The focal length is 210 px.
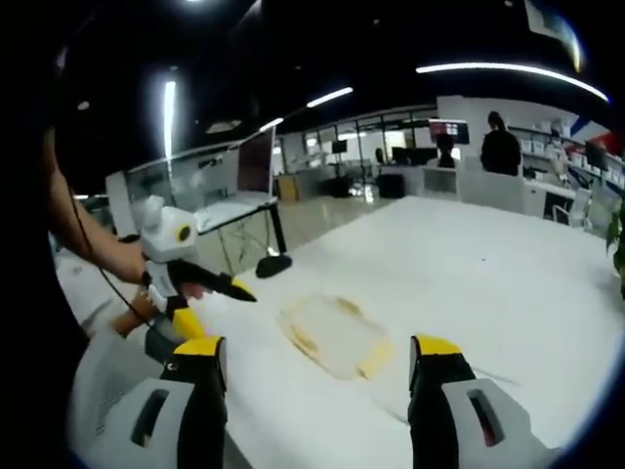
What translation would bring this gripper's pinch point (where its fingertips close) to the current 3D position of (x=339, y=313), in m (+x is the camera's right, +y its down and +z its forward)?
(0.030, 0.073, 0.223)

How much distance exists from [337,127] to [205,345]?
5.518m

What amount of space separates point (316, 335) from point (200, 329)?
7.27 inches

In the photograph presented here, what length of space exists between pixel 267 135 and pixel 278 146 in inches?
191.86

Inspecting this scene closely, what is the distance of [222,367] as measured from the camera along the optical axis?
0.081m

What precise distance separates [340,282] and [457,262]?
298mm

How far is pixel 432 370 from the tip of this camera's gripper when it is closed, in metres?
0.074

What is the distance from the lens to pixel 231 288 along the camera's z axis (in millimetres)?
290

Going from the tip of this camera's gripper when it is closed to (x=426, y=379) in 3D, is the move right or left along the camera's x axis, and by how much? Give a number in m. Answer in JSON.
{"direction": "right", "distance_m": 0.033}

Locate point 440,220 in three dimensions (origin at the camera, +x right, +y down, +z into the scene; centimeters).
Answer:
(48.3, -7.8, 69.3)

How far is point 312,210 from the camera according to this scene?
162.08 inches

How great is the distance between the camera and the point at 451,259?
1.434ft

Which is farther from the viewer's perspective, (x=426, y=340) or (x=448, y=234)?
(x=448, y=234)

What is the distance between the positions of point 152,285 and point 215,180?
514.3cm

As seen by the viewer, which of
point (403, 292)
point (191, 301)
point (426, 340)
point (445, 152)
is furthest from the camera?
point (445, 152)

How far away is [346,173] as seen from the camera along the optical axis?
482.2cm

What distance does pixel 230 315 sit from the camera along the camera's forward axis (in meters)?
0.377

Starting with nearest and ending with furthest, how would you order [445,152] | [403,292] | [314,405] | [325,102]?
[314,405], [403,292], [445,152], [325,102]

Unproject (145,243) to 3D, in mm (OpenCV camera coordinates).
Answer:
(-228, 4, 209)

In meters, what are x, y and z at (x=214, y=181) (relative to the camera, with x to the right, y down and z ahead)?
(-2.504, -1.466, 4.530)

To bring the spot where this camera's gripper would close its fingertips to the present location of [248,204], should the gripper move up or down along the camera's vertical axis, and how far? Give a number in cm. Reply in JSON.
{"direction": "up", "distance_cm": 17.2}

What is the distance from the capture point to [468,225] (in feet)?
1.994

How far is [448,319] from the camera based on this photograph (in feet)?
0.898

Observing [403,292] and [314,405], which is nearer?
[314,405]

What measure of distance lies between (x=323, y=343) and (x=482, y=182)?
137.4 cm

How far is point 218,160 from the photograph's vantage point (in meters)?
4.468

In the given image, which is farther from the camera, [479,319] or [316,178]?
[316,178]
